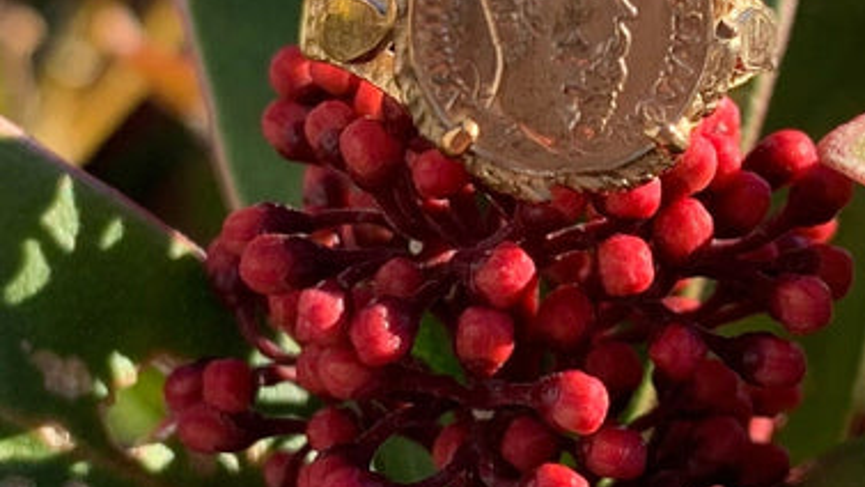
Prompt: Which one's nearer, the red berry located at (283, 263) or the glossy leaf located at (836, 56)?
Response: The red berry

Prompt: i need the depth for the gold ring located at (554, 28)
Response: 4.1 in

